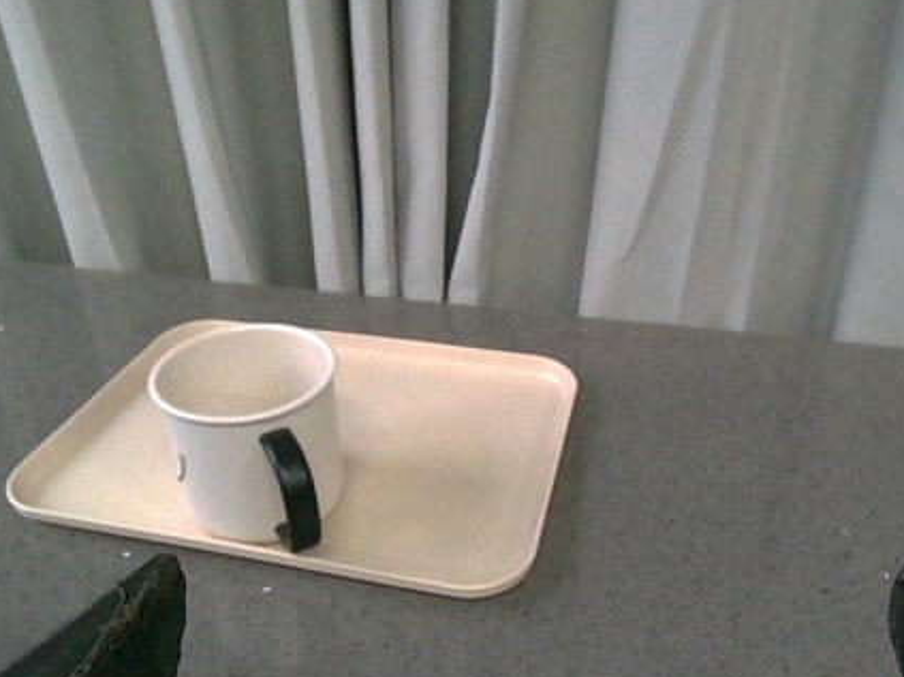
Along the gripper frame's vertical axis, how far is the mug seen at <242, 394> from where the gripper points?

Shift 17.3 centimetres down.

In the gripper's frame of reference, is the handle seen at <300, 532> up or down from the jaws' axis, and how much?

Move the gripper 19.3 centimetres down.

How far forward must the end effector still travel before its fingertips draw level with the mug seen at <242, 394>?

About 34.1 centimetres.

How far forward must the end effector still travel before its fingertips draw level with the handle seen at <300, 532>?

About 24.3 centimetres.

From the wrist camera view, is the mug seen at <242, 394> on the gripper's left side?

yes

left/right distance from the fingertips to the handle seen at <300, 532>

Around 8.9 centimetres to the left.

